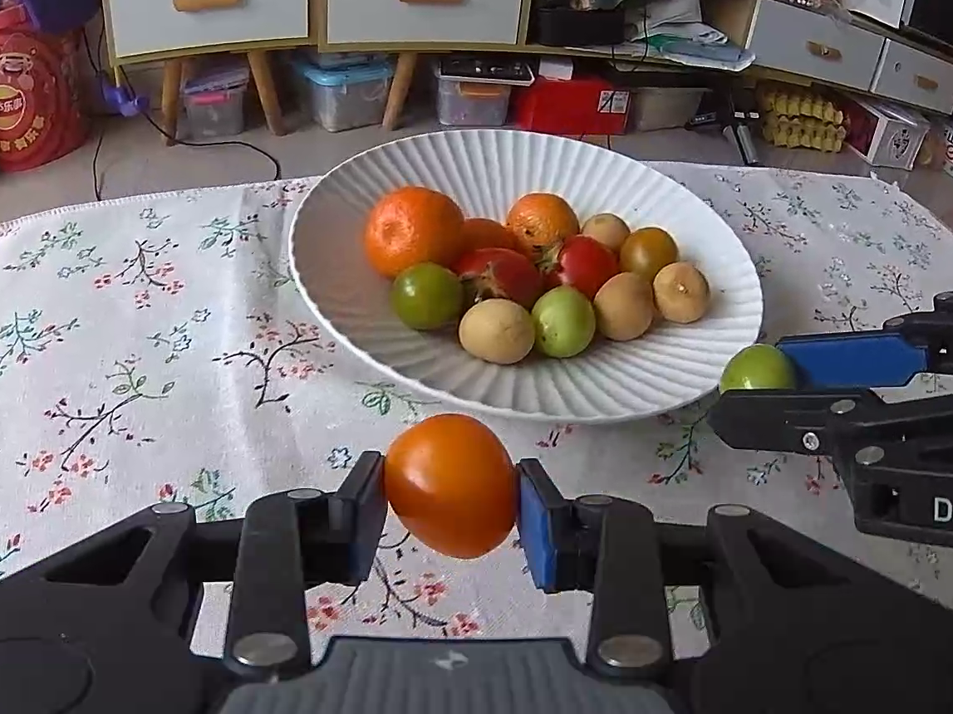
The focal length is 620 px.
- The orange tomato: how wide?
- 29 millimetres.
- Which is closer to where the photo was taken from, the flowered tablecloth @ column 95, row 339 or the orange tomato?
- The orange tomato.
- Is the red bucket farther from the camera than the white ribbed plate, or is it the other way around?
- The red bucket.
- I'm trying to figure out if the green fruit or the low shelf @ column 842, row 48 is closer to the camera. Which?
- The green fruit.
